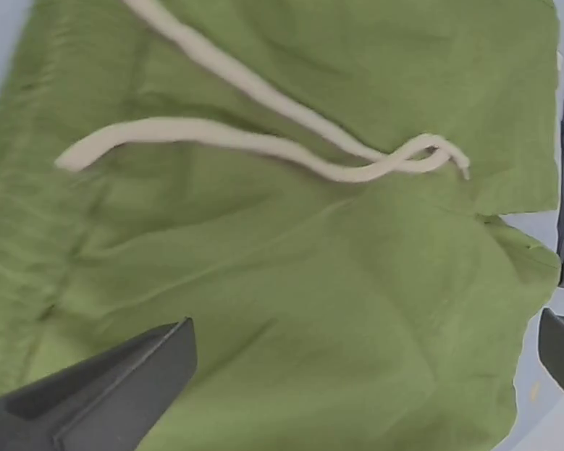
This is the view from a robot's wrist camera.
Between the spot at x=161, y=346 and the spot at x=388, y=7, the more distant from the lens is the spot at x=388, y=7.
Relative to the camera, the spot at x=491, y=298 sits at a depth of 257 mm.
Relative to the camera, the spot at x=71, y=53 sits at a depth of 106 mm.
The straight-line distance between the spot at x=161, y=346 and the spot at x=296, y=154 is 97 mm.
Of the spot at x=296, y=154 and the spot at x=431, y=325, the one sitting further away is the spot at x=431, y=325.
In camera coordinates, the spot at x=46, y=99 has a depth of 106 mm.
The direct distance between the spot at x=388, y=7 and the spot at x=491, y=298 works out to 219 mm.
